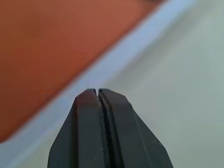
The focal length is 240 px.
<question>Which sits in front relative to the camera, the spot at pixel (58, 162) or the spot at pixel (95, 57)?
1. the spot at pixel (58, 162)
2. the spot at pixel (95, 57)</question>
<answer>1</answer>
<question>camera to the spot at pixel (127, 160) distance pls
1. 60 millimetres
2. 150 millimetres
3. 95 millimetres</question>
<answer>1</answer>
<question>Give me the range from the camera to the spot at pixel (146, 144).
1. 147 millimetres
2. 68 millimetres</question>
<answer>2</answer>
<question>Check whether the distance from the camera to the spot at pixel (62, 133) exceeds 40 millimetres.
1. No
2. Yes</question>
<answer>2</answer>
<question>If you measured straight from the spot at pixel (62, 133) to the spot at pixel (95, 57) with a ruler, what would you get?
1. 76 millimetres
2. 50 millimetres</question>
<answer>1</answer>
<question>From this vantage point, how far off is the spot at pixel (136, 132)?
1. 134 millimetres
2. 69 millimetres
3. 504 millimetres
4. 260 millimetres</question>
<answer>2</answer>
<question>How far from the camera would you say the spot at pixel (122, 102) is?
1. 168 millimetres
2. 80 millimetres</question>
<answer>2</answer>
